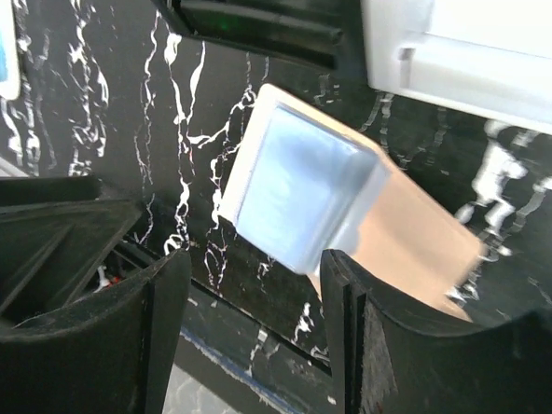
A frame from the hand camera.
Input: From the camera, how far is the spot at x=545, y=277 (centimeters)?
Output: About 18.3 centimeters.
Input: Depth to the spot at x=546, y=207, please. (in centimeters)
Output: Depth: 17.3 centimeters.
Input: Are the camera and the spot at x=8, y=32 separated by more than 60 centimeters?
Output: Nope.
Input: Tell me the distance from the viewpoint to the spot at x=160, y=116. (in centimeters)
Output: The depth is 28.4 centimeters.
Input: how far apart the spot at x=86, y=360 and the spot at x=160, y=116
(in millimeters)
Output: The distance is about 244 millimeters.
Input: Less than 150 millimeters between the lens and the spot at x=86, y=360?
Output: Yep.
